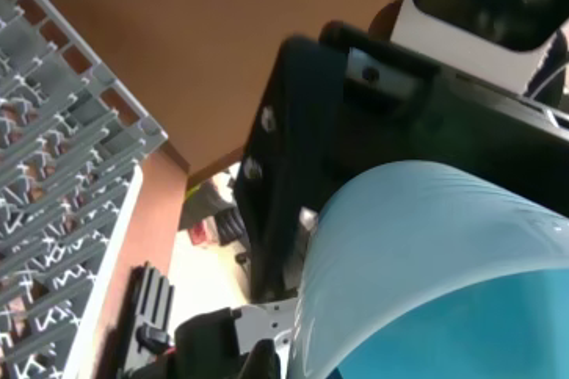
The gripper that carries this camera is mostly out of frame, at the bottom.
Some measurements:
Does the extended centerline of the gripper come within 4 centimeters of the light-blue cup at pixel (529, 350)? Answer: no
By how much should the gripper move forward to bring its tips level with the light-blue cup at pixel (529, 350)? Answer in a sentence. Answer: The approach-axis offset between the TCP and the light-blue cup at pixel (529, 350) is 2.4 centimeters.
